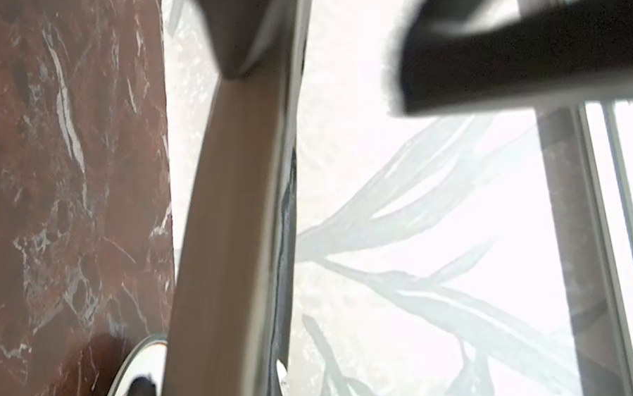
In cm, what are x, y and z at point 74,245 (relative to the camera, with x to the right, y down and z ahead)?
(-16.6, 3.3, 30.5)

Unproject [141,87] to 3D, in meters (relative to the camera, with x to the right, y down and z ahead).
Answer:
(-0.166, -0.098, 0.425)

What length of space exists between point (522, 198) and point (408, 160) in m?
0.099

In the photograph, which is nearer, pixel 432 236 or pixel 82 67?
pixel 82 67

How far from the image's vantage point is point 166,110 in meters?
0.490

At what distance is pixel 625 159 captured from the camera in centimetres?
49.7

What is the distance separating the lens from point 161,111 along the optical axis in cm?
47.2

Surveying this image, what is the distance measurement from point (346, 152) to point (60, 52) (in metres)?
0.304

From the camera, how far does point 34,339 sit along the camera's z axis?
0.862ft

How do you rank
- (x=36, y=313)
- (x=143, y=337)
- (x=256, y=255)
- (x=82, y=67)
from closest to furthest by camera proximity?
(x=256, y=255) < (x=36, y=313) < (x=82, y=67) < (x=143, y=337)

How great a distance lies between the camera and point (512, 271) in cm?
50.3

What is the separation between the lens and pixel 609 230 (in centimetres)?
45.9

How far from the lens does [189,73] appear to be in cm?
52.5

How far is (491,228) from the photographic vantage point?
0.505m

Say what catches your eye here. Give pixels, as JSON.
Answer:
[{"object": "tan underside", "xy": [227, 248]}]

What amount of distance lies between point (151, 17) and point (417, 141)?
0.294 metres

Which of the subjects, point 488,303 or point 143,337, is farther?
point 488,303

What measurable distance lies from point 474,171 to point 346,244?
135mm
